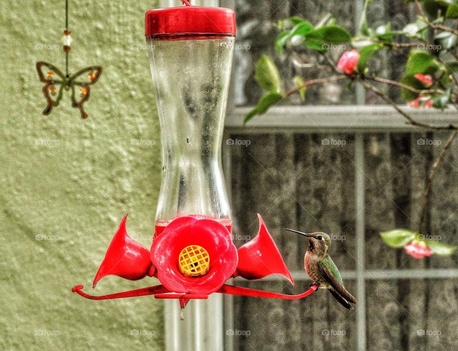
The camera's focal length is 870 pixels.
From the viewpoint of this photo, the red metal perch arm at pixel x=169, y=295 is 71.7 centimeters away.
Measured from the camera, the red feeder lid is 74.3 centimeters away.
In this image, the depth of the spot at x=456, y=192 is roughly 124.3 centimeters.
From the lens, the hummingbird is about 82.1 centimeters away.
